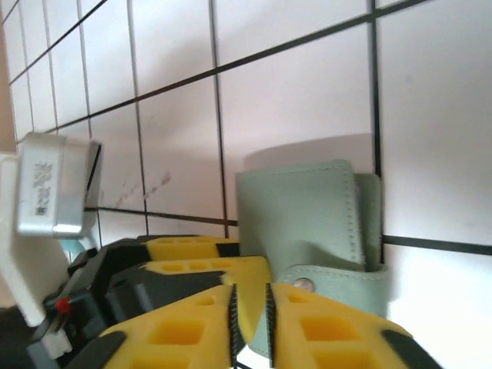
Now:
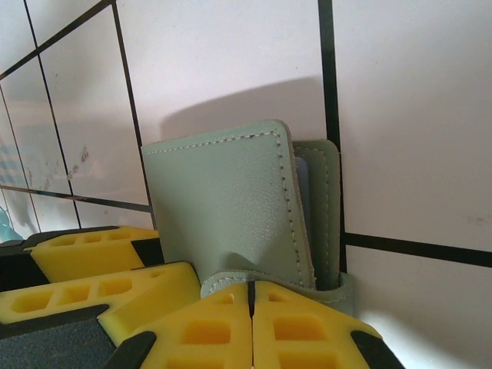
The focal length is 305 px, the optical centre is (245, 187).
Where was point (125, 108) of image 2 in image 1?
[213, 146]
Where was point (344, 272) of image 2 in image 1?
[382, 263]
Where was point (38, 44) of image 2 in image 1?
[138, 95]
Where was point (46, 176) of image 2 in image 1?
[120, 195]
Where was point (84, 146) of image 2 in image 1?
[166, 172]
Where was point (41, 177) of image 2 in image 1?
[115, 196]
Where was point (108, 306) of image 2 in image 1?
[224, 272]
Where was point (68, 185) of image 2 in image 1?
[142, 203]
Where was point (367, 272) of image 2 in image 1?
[399, 263]
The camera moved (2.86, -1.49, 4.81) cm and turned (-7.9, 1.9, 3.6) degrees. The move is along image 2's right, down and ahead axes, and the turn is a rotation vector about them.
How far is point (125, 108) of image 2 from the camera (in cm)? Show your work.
Match in image 1: (213, 146)
Lens distortion: small
With the camera's turn undone = (213, 146) rotated by (7.9, -1.9, -3.6) degrees = (198, 104)
Shift in x = 198 - 125 = 73 px
Pixels from centre = 198 - 245 = -47 px
Depth = (focal length * move right - pixels from centre * move ahead) / shift = (305 * 2.86 - (-47) * 4.81) / 73 = (872.3 - (-226.07)) / 73 = 1098.37 / 73 = 15.0 cm
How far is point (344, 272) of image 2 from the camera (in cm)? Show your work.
Match in image 1: (382, 263)
Lens distortion: small
With the camera's turn undone = (382, 263) rotated by (7.9, -1.9, -3.6) degrees = (370, 211)
Shift in y = 211 - 272 = -61 px
Pixels from centre = 211 - 187 = 24 px
Depth = (focal length * move down - pixels from centre * move ahead) / shift = (305 * (-1.49) - 24 * 4.81) / (-61) = (-454.45 - 115.44) / (-61) = -569.89 / (-61) = 9.3 cm
